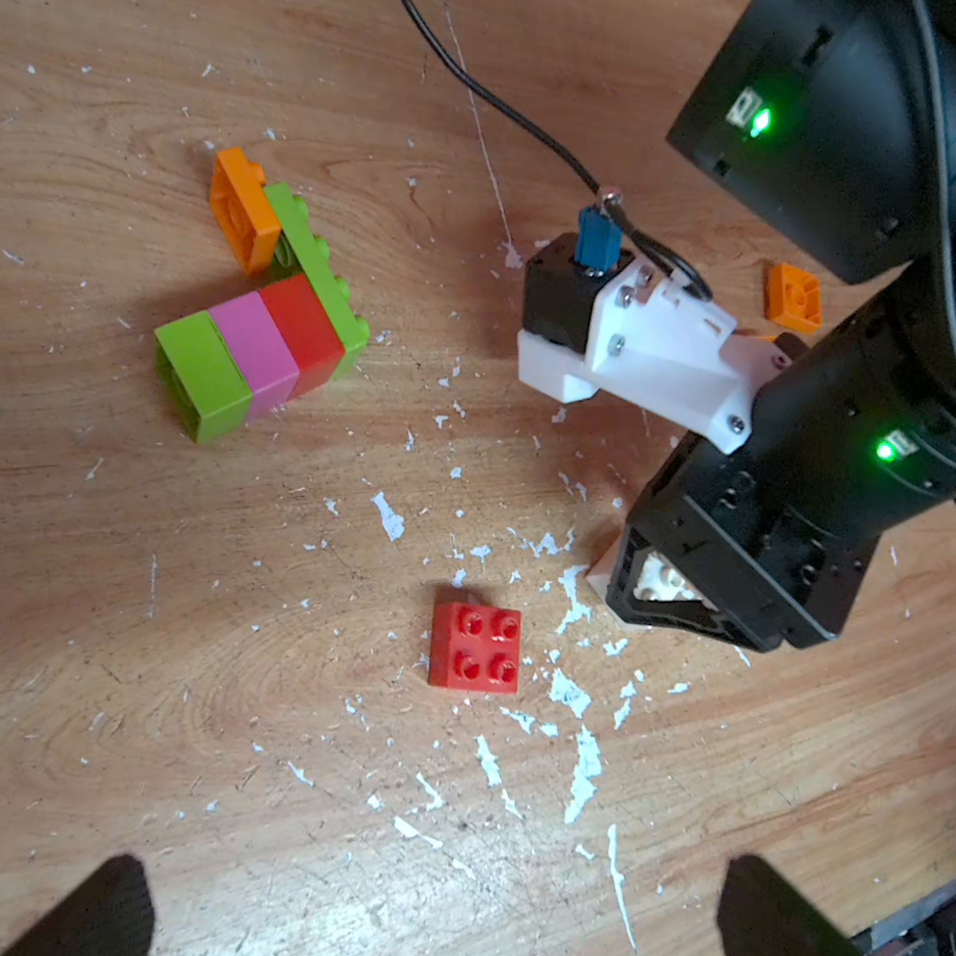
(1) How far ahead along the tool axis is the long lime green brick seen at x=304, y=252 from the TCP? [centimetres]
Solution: 19.1 cm.
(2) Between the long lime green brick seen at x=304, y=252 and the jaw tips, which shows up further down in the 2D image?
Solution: The jaw tips.
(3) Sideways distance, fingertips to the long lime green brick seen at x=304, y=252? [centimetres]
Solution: 4.7 cm left.
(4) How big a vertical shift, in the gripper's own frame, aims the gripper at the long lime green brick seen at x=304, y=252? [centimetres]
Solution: 6.7 cm up.
